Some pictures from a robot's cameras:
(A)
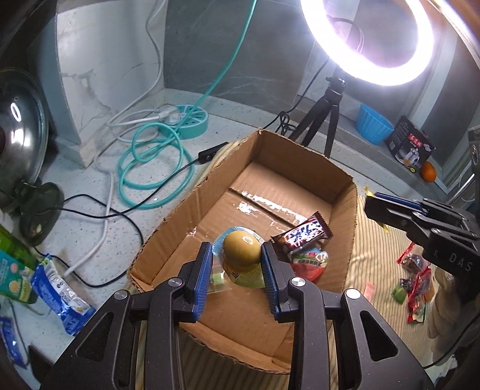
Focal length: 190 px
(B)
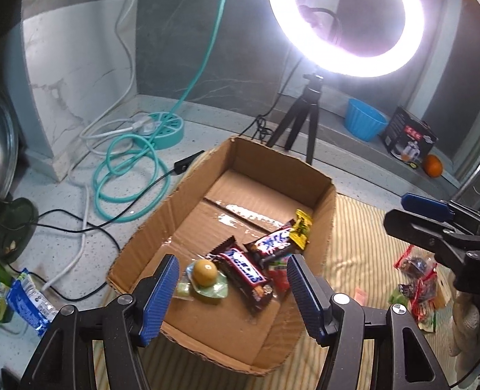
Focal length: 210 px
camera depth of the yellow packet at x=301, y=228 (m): 0.25
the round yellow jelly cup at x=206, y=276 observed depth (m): 0.20
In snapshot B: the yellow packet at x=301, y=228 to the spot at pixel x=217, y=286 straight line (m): 0.12
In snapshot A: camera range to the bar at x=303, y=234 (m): 0.21
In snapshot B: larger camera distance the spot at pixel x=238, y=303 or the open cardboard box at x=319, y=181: open cardboard box at x=319, y=181
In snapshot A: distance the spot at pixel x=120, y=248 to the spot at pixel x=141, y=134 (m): 0.25
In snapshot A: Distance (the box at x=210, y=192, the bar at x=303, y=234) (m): 0.12
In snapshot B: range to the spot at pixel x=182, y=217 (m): 0.26
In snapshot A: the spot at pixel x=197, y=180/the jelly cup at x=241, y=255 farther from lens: spot at pixel x=197, y=180
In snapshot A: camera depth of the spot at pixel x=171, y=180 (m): 0.29
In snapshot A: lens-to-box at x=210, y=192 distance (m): 0.21
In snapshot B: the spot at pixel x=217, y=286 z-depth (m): 0.21
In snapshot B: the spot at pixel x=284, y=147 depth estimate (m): 0.47
